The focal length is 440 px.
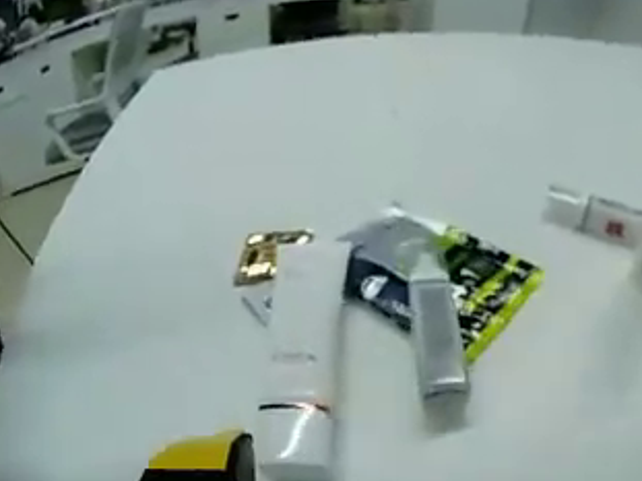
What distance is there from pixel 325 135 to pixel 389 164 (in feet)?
0.388

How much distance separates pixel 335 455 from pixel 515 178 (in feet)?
1.115

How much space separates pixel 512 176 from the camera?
0.430 m

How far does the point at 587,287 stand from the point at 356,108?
433mm

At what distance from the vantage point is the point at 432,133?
531mm

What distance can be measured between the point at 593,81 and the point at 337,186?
0.629 meters

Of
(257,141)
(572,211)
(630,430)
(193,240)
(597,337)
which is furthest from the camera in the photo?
(257,141)

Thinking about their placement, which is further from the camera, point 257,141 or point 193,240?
point 257,141

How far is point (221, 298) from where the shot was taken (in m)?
0.343

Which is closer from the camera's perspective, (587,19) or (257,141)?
(257,141)

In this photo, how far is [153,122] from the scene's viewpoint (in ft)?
2.281

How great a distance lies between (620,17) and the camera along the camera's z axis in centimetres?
215.4

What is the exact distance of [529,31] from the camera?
120.04 inches

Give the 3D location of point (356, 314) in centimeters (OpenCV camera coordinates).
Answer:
(2.4, 5.2, 30.7)

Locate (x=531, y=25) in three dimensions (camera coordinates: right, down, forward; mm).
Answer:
(1600, -1830, 3017)

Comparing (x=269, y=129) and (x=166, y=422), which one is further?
(x=269, y=129)

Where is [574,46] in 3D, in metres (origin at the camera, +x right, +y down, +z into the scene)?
(0.659, -0.560, 0.980)

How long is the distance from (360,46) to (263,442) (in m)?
0.923

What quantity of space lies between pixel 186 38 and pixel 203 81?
4.452 meters

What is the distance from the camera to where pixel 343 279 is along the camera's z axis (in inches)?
12.49

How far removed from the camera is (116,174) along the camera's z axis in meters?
0.556

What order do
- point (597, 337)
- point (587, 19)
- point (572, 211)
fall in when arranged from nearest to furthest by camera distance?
point (597, 337), point (572, 211), point (587, 19)

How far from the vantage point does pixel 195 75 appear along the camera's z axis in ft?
2.960
